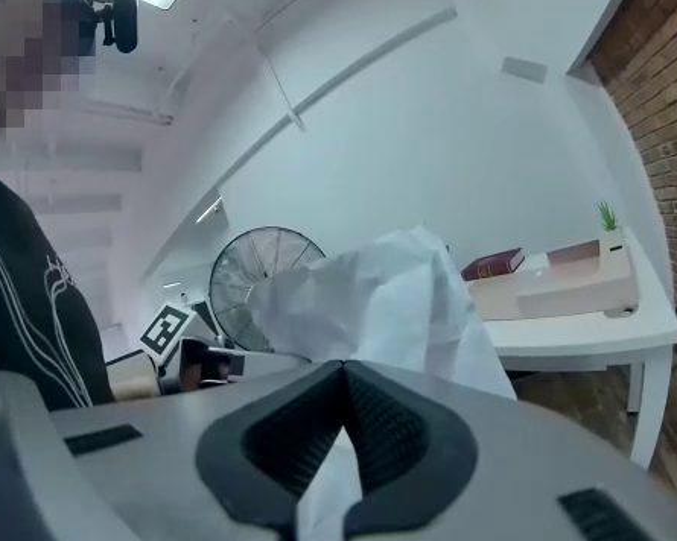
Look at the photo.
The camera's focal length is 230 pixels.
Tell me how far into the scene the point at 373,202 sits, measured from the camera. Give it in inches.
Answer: Roughly 48.9 in
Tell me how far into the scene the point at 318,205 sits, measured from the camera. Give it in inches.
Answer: Roughly 55.6 in
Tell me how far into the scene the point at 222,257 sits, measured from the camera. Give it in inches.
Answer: Roughly 50.3 in
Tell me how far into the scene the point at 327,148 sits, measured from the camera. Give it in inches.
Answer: Roughly 51.0 in
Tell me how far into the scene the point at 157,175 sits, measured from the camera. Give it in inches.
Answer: Roughly 92.0 in
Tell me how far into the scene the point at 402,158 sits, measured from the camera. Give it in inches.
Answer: Roughly 43.8 in
